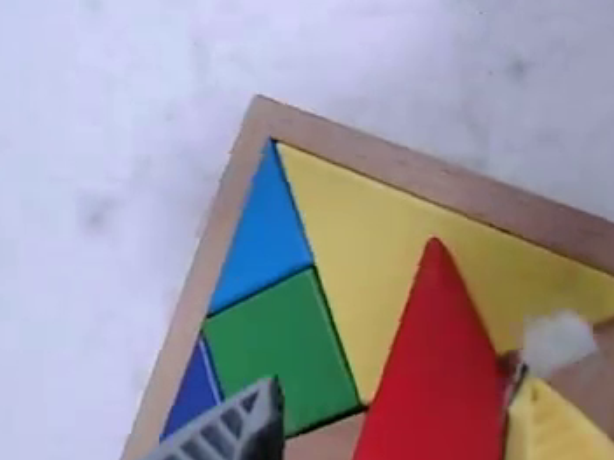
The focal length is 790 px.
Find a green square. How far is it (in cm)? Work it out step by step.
Pixel: (279, 334)
Edge pixels: (255, 293), (303, 429)
Apparent size = √((303 - 255)² + (429 - 293)²) = 144 px
True size ≈ 3.6 cm
Distance from the camera = focal length × true size / apparent size = 790 × 3.6 / 144 = 19.8 cm
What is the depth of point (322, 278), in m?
0.19
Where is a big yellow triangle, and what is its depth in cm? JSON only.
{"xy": [368, 230], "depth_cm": 19.0}
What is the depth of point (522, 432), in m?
0.12
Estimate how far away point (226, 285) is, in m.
0.21
